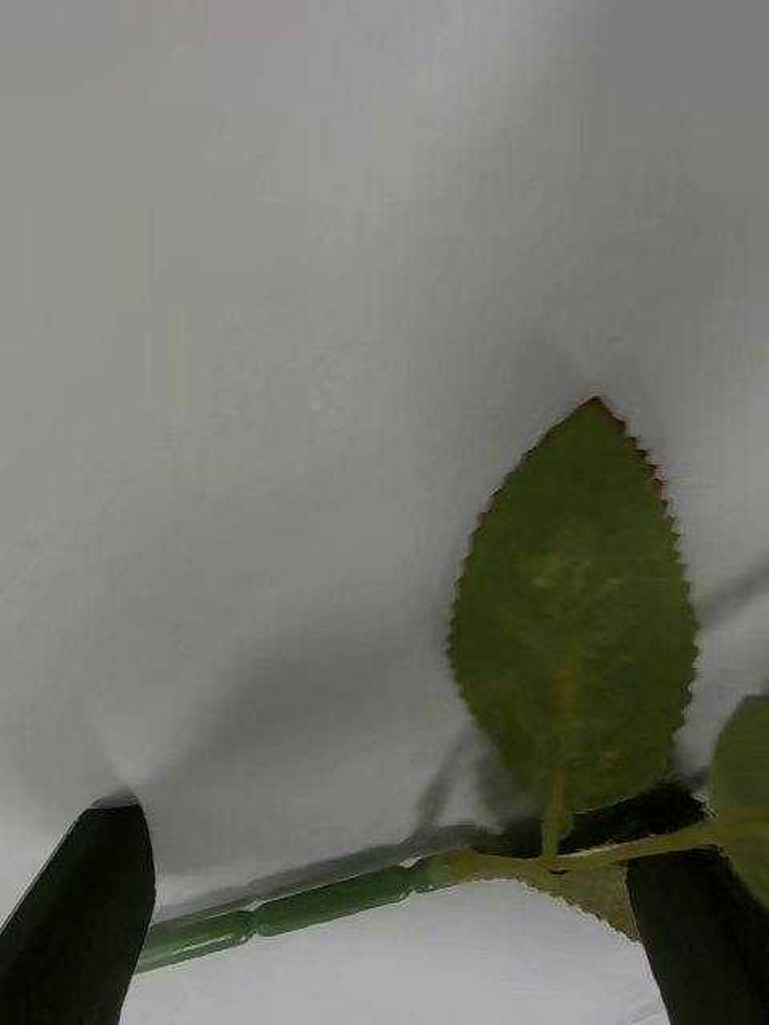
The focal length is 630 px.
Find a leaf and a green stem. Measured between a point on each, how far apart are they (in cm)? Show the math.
Leaf: pixel (574, 617), depth: about 8.3 cm
Green stem: pixel (289, 913), depth: about 11.5 cm
Offset across the image: about 7.3 cm
Depth offset = 11.5 - 8.3 = 3.2 cm
Straight-line distance = sqrt(offset across the image^2 + depth offset^2) = sqrt(7.3^2 + 3.2^2) = 8.0 cm
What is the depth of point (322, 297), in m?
0.06
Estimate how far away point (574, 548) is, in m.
0.08
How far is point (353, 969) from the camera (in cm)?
12.7
